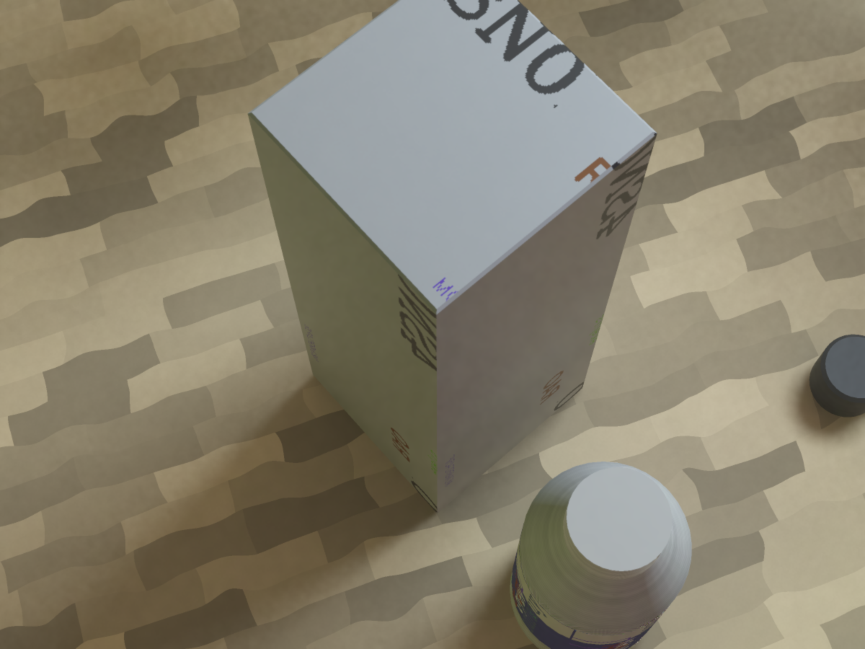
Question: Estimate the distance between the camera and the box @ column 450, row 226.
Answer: about 35.3 cm

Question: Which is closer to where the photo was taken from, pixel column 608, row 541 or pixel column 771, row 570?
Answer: pixel column 608, row 541

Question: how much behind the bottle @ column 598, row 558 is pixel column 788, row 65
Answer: about 18.3 cm

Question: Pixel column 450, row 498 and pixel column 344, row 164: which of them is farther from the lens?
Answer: pixel column 450, row 498

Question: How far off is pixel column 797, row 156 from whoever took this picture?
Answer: about 58.5 cm

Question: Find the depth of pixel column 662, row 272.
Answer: about 56.8 cm

